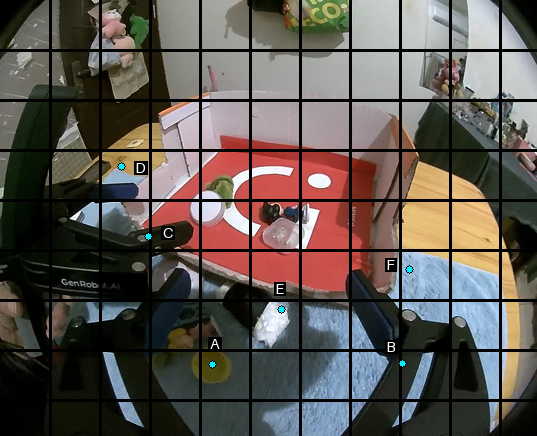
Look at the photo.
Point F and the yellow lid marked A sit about 8.2 in from each other.
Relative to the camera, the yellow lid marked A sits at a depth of 4.9 in.
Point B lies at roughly 1.6 in from the camera.
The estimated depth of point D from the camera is 14.2 in.
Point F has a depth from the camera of 7.0 in.
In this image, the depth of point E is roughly 5.9 in.
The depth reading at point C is 4.5 in.
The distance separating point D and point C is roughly 14.5 in.
